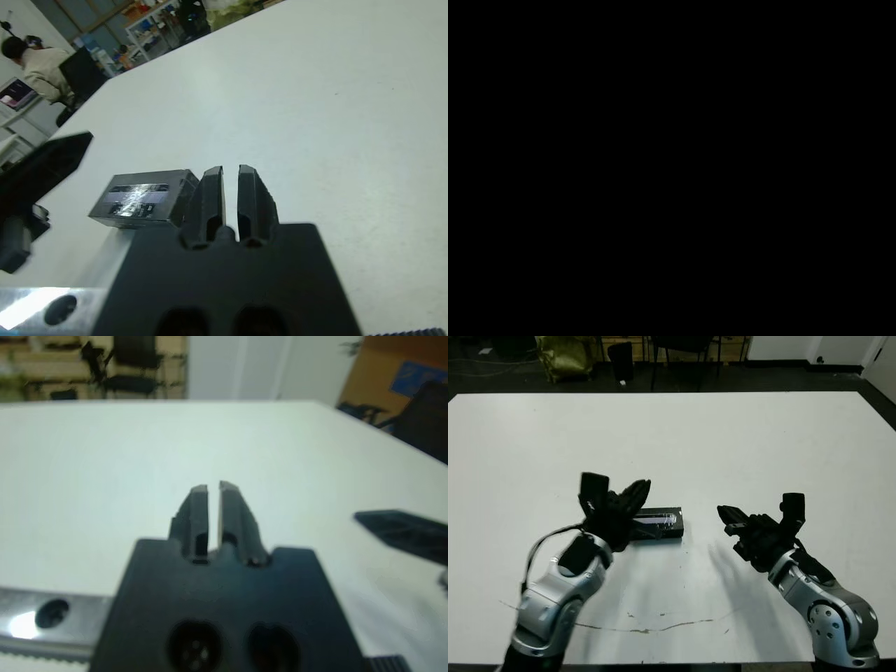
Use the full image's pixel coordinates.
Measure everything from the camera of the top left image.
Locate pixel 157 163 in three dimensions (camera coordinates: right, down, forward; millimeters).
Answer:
(-106, -23, 297)

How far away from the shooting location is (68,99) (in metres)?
1.917

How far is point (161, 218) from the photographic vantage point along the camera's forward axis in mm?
179

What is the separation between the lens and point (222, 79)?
37.4cm

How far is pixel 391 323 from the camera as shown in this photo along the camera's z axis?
0.103 metres

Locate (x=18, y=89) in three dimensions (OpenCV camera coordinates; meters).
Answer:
(-2.308, -0.974, 2.166)

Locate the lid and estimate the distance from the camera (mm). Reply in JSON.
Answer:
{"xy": [140, 198], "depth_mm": 209}

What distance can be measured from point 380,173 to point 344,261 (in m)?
0.071

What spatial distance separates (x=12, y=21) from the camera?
2.741m

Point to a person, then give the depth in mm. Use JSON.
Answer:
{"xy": [31, 59], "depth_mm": 1752}

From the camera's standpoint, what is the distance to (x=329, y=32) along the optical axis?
0.310 m

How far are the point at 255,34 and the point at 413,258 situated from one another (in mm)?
484

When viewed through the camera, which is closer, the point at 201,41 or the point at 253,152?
the point at 253,152

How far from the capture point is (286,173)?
18.8 cm

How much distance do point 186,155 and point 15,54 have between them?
2553 millimetres

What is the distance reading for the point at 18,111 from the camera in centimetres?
213.1

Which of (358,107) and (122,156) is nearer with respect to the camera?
(358,107)

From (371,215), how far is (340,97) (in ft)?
0.452

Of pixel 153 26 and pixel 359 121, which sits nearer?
pixel 359 121
